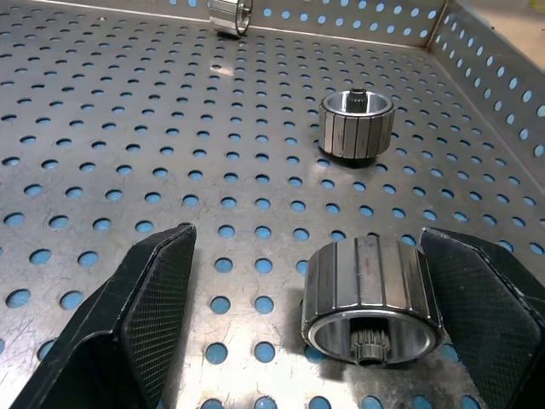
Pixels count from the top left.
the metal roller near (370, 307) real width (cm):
3.3
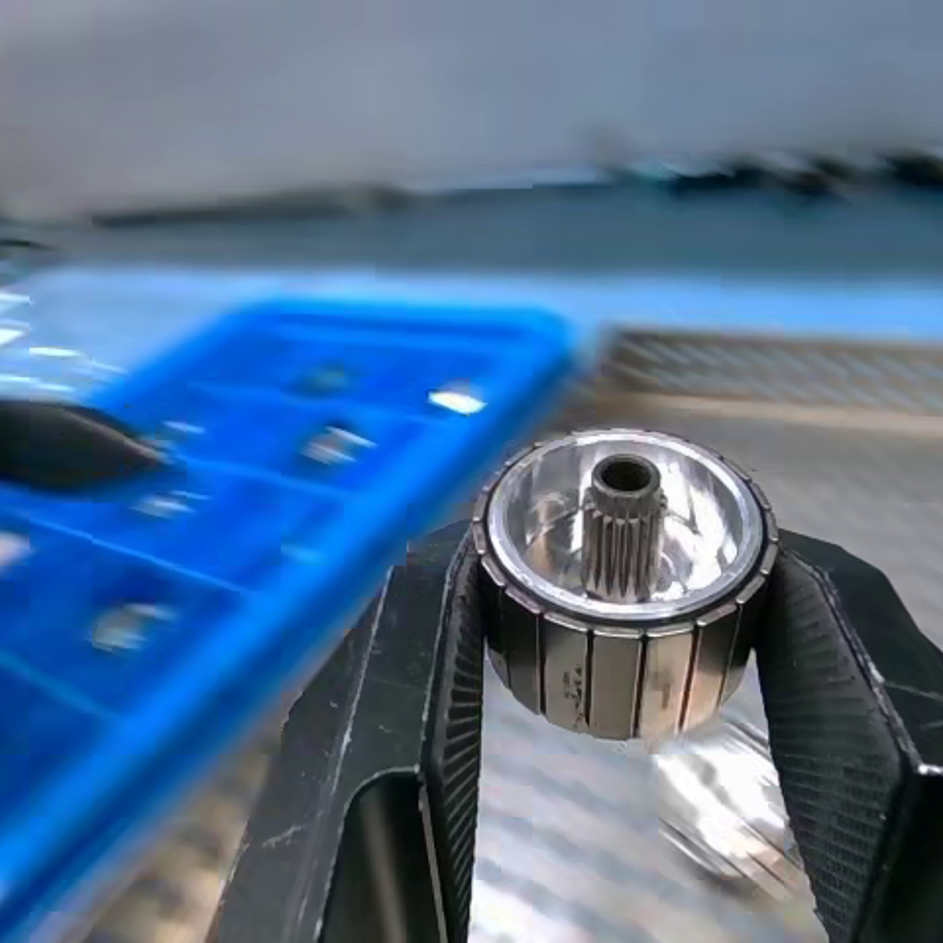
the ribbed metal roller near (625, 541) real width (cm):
3.0
